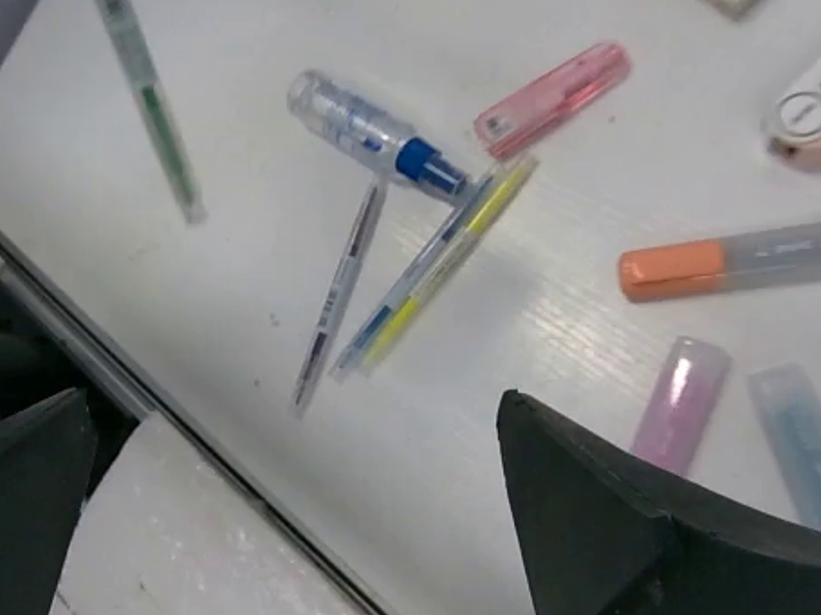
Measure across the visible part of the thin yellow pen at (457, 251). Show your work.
True span ≈ 14.7 cm
Endpoints: (364, 364), (534, 158)
Apparent span = √((534 - 364)² + (364 - 158)²) = 267 px
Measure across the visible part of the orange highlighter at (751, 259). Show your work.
True span ≈ 2.5 cm
Endpoints: (748, 233), (755, 286)
Apparent span = √((755 - 748)² + (286 - 233)²) = 53 px
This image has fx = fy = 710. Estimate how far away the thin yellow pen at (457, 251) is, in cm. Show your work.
Depth = focal length × true span / apparent span = 710 × 14.7 / 267 = 39.1 cm
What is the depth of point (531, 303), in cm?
37.2
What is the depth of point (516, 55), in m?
0.404
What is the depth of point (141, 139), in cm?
52.7
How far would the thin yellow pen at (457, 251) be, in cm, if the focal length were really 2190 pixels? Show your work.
Depth = focal length × true span / apparent span = 2190 × 14.7 / 267 = 120.6 cm
